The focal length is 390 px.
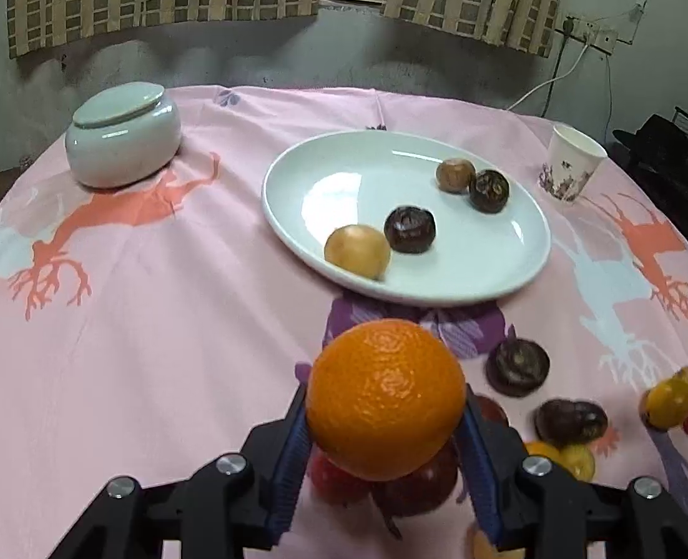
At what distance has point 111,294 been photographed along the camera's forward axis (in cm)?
24.8

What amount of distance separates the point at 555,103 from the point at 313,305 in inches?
45.59

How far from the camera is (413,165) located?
399 millimetres

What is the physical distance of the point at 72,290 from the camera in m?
0.244

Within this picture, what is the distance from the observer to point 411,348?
9.8 cm

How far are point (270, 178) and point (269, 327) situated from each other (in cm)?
14.1

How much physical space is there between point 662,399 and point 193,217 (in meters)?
0.404

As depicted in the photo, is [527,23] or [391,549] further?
[527,23]

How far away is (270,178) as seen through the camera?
12.51 inches

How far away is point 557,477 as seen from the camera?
0.061 meters

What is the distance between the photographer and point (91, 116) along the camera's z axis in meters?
0.299

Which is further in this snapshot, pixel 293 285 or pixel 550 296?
pixel 550 296

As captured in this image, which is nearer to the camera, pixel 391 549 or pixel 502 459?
pixel 502 459

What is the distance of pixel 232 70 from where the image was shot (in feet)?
2.990

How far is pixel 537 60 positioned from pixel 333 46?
602 mm

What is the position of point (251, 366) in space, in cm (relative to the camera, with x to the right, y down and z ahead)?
(-5.6, 5.2, 22.4)

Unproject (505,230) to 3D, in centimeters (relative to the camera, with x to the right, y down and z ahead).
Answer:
(15.4, -4.9, 34.4)

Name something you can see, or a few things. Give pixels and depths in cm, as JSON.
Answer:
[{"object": "orange", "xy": [386, 397], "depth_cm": 9.0}, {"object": "counter", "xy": [133, 347], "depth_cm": 22.1}, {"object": "white plate", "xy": [476, 278], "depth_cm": 29.2}]
